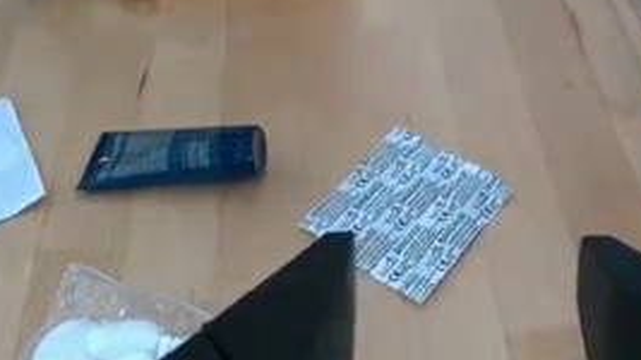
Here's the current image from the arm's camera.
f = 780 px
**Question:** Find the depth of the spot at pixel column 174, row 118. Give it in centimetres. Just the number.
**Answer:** 48.4

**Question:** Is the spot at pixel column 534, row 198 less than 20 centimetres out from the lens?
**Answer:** nope

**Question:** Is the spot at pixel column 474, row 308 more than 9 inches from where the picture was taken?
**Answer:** yep

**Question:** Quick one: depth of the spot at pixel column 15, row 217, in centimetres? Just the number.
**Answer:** 44.4

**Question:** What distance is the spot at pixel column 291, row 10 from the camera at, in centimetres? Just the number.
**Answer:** 54.2

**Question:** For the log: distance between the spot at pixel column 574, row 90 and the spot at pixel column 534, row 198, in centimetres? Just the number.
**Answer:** 9.3

